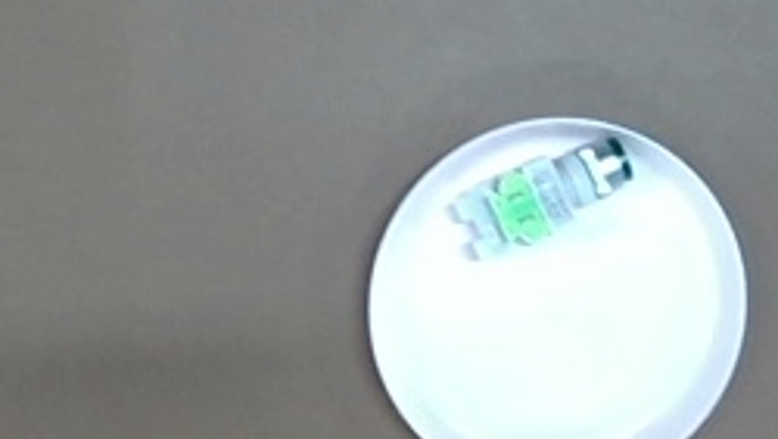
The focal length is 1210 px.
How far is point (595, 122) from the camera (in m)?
0.575
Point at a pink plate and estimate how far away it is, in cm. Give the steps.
Pixel: (561, 306)
Endpoints: (368, 306), (745, 306)
Span in pixels = 745 - 368 = 377 px
Physical span ≈ 18.5 cm
Depth = focal length × physical span / span in pixels = 1210 × 18.5 / 377 = 59.4 cm
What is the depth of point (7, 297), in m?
0.606
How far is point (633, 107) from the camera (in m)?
0.591
